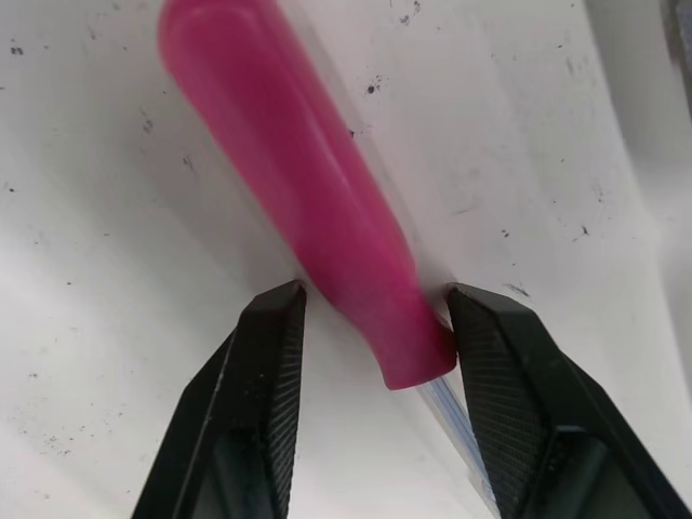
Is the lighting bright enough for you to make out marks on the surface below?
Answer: Yes, small dark specks are visible.
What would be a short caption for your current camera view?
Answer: Pink-handled tool near black gripper fingers
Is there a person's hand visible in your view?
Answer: No, there isn't.
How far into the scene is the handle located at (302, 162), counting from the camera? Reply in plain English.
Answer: Around 8 cm.
